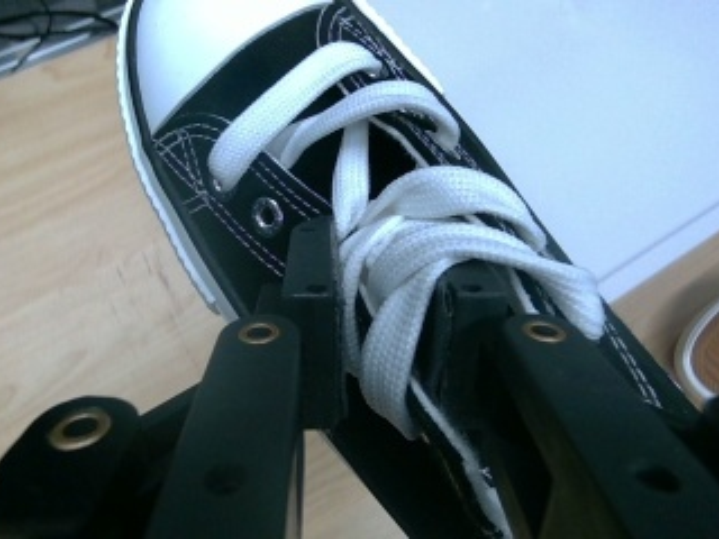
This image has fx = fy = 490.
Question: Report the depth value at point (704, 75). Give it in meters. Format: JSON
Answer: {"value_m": 0.246}

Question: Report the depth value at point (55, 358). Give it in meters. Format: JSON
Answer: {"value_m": 0.328}

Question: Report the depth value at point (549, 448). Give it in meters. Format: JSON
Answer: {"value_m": 0.063}

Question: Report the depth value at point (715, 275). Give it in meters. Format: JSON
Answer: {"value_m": 0.407}

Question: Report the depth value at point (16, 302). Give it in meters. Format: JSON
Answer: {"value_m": 0.337}

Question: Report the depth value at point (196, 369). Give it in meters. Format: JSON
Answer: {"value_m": 0.337}

